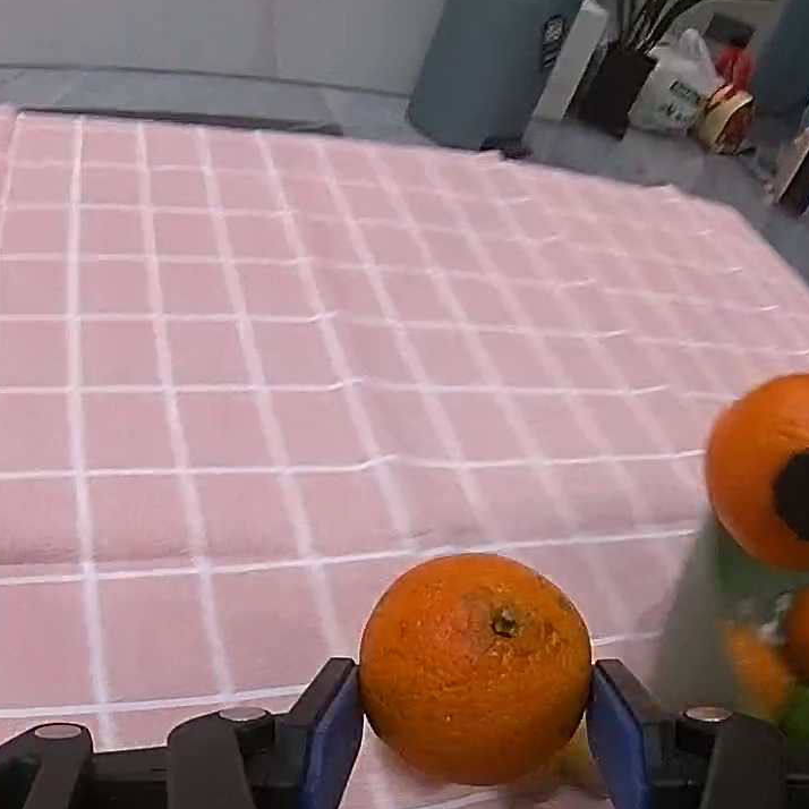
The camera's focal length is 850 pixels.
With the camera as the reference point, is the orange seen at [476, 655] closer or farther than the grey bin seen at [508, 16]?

closer

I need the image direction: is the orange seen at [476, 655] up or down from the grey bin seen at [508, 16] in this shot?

down

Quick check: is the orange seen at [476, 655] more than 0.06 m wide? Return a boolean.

false

